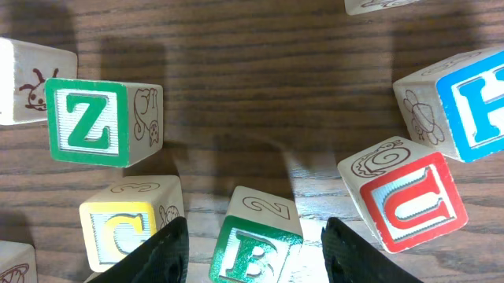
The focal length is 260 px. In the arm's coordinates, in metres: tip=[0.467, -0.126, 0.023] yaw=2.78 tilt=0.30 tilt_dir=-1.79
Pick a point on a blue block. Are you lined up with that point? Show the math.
Blue block: pixel (478, 146)
Where the gripper would land: (251, 232)
Error right in the image ~ 0.075 m
Error up in the image ~ 0.035 m
Image right, in the arm's axes = (cos(yaw), sin(yaw)) = (cos(2.78), sin(2.78)) = (-0.935, 0.354)
Image up, in the arm's axes = (-sin(yaw), cos(yaw)) = (-0.354, -0.935)
Move = error right * image right + error up * image up = 0.075 * (-0.935, 0.354) + 0.035 * (-0.354, -0.935) = (-0.083, -0.006) m
Goal = tip + move = (0.467, -0.126) + (-0.083, -0.006) = (0.384, -0.132) m
Length of the move = sqrt((-0.083)**2 + (-0.006)**2) = 0.083 m
Lined up (within 0.02 m)? 0.083 >= 0.02, so no
